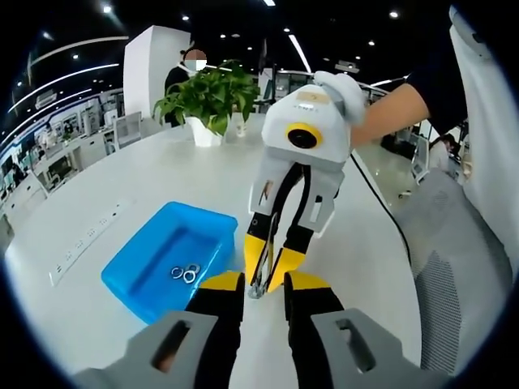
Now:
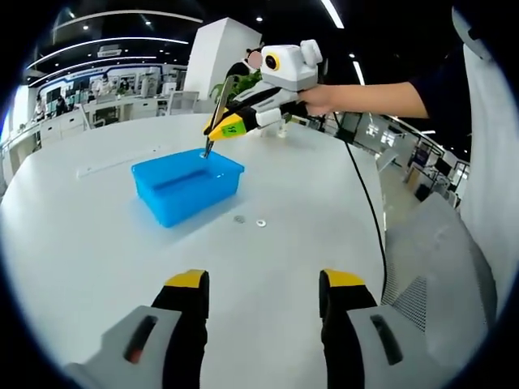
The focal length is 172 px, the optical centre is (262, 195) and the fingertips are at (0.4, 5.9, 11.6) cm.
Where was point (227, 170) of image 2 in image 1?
[216, 228]
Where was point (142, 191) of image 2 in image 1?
[123, 299]
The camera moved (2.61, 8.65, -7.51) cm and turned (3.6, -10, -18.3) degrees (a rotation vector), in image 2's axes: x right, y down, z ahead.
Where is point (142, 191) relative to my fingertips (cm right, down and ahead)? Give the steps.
Match in image 1: (123, 299)
Lens distortion: too large to triangulate
Estimated depth ≈ 20.9 cm
Right of the camera ≈ -17.9 cm
Down from the camera ≈ -0.6 cm
From the fingertips = (right, down, depth) - fingertips = (-17.9, -0.6, 20.9) - (0.4, 5.9, 11.6) = (-18.3, -6.5, 9.3) cm
Is that point where the fingertips would close? no
